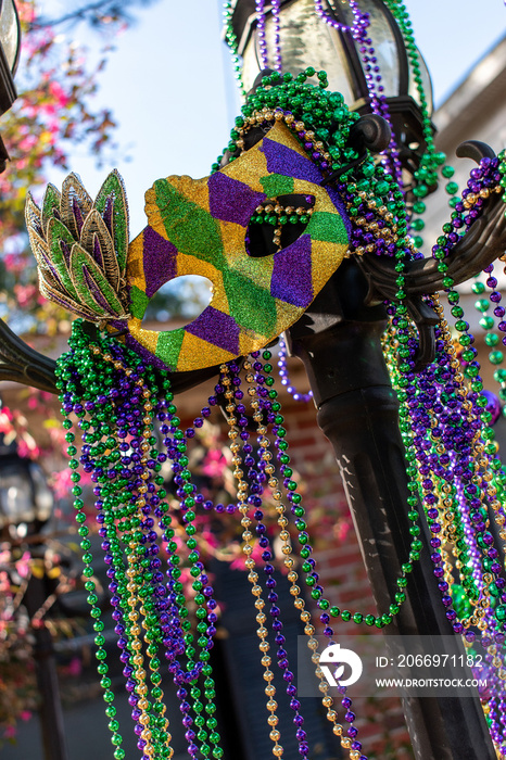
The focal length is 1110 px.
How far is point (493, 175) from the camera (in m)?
0.74
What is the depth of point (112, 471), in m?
0.83
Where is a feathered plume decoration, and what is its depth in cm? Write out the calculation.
Location: (83, 248)
Opposite edges: (70, 174), (95, 321)
Apparent size = √((95 − 70)² + (321 − 174)²) = 149 px
Actual size ≈ 11.2 cm
Distance = focal length × actual size / apparent size = 1110 × 11.2 / 149 = 83.4 cm
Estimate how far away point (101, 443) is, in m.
0.83
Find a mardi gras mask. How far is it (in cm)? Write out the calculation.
Location: (192, 249)
Opposite edges: (40, 270), (346, 236)
Apparent size = √((346 − 40)² + (270 − 236)²) = 308 px
Actual size ≈ 23.1 cm
Distance = focal length × actual size / apparent size = 1110 × 23.1 / 308 = 83.2 cm
